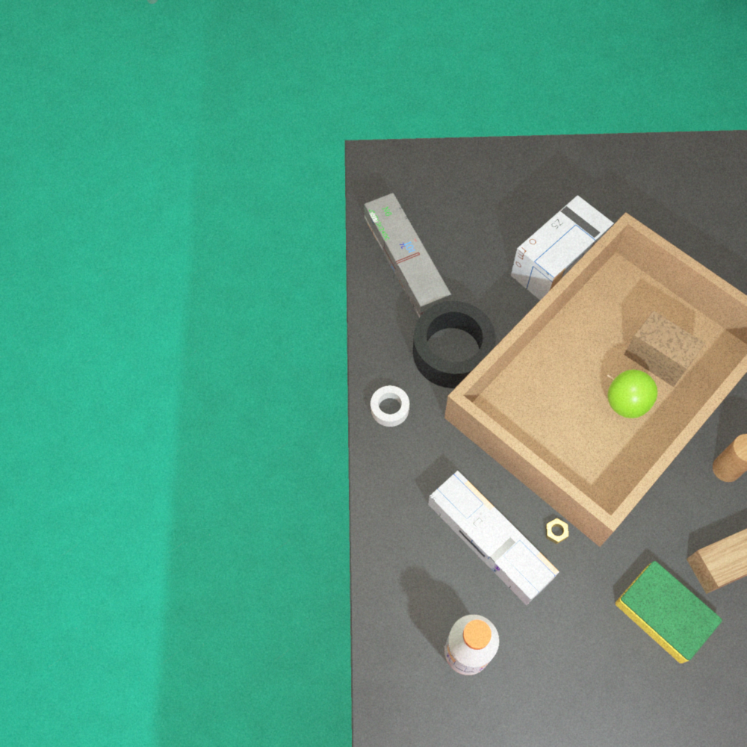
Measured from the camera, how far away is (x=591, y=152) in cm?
140.0

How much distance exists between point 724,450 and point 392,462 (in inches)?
16.73

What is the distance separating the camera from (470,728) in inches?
41.43

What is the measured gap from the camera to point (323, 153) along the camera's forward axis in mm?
2219

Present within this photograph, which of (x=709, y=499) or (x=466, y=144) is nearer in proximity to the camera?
(x=709, y=499)

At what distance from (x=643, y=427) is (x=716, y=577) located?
21.9cm

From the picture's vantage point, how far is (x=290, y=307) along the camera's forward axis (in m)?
2.04

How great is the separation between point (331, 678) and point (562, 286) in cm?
91.1

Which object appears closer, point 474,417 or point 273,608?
point 474,417

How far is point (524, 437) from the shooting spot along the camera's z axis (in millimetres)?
1200

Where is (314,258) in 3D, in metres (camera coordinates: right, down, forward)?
(-0.136, -0.266, 2.092)

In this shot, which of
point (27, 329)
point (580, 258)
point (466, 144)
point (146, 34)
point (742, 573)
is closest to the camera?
point (742, 573)

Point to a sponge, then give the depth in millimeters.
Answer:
(668, 612), 1072 millimeters

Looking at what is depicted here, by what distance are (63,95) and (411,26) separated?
0.92 metres

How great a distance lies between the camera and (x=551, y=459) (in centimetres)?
118.7

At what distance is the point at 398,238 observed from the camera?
129.2cm

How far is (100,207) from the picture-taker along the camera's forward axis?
2.16 metres

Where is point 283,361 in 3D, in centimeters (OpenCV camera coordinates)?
(-19.8, -2.7, 198.2)
